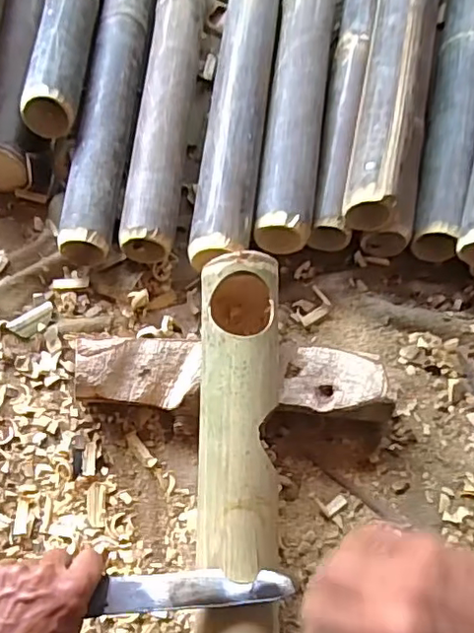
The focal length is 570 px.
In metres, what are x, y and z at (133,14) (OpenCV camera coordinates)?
(-0.135, -0.361, 0.755)

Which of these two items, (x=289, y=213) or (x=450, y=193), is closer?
(x=289, y=213)

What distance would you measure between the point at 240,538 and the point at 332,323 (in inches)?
11.66

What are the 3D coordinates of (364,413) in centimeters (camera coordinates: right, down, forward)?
(12.2, 10.2, 59.6)

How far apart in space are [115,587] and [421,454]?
1.187 feet

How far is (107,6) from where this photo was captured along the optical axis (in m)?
0.764

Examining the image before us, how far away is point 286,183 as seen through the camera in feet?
2.199

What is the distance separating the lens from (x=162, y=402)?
58.6 centimetres

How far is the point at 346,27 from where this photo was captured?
2.725ft

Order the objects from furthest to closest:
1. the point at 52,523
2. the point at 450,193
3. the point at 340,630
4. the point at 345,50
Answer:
the point at 345,50 > the point at 450,193 > the point at 52,523 > the point at 340,630

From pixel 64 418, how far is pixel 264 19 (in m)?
0.542

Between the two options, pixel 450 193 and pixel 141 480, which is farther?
pixel 450 193

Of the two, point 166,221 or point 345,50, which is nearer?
point 166,221

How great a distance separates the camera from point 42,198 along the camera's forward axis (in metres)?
0.701

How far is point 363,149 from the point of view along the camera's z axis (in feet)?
2.244

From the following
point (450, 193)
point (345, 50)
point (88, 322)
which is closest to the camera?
point (88, 322)

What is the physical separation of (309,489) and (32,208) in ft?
1.508

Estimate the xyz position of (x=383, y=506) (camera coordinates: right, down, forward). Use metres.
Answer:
(0.149, 0.202, 0.611)

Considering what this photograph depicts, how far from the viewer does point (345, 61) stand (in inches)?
31.36

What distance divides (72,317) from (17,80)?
28.5 centimetres

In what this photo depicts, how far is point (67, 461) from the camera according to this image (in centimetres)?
56.9

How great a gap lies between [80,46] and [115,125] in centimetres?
10.8

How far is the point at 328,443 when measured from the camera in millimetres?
631
